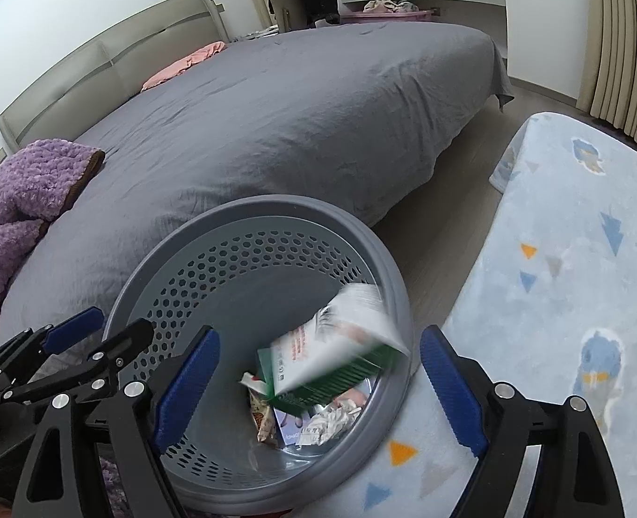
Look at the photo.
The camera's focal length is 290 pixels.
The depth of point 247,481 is 6.3 inches.
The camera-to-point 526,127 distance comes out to 11.4 inches.
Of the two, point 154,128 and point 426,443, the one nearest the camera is point 426,443.
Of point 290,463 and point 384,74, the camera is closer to point 290,463.
